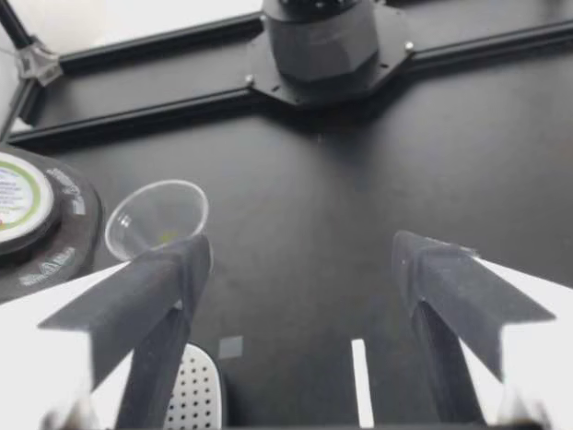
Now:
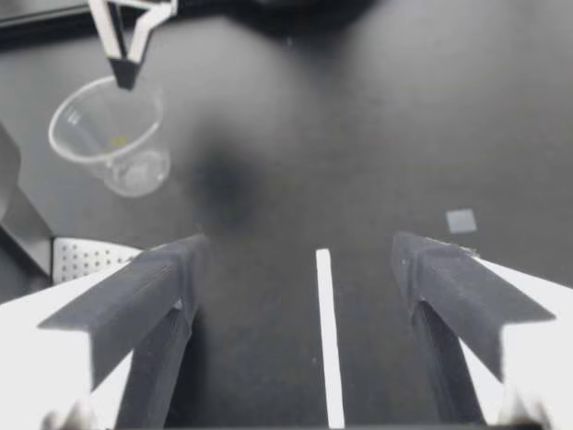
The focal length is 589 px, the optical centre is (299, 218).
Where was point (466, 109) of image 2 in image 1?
[487, 198]
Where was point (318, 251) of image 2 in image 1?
[353, 341]
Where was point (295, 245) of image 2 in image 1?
[331, 335]
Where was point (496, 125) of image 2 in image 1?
[516, 214]
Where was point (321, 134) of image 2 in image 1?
[351, 226]
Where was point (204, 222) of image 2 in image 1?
[245, 314]
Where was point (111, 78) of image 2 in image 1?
[159, 183]
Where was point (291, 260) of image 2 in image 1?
[328, 349]
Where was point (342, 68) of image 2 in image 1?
[369, 162]
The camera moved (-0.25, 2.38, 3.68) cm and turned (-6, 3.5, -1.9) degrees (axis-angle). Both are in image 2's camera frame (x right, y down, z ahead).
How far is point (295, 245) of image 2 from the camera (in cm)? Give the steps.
Match in image 1: (331, 335)
Lens distortion: small
Corrected for the turn = (331, 335) rotated by (6, -3.5, 1.9) degrees = (292, 272)
Parallax in y = 272 - 245 = 27 px
Pixels from centre = 272 - 218 = 54 px
Depth = (focal length · move down - pixels from centre · move ahead) / parallax = (589 · 2.38 - 54 · 3.68) / 27 = (1401.82 - 198.72) / 27 = 1203.1 / 27 = 44.6 cm
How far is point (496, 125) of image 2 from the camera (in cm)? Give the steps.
Match in image 1: (516, 214)
Lens distortion: small
Corrected for the turn = (516, 214) rotated by (6, -3.5, 1.9) degrees = (478, 159)
Parallax in y = 159 - 125 = 34 px
Pixels from centre = 159 - 218 = -59 px
Depth = (focal length · move down - pixels from centre · move ahead) / parallax = (589 · 2.38 - (-59) · 3.68) / 34 = (1401.82 - (-217.12)) / 34 = 1618.94 / 34 = 47.6 cm
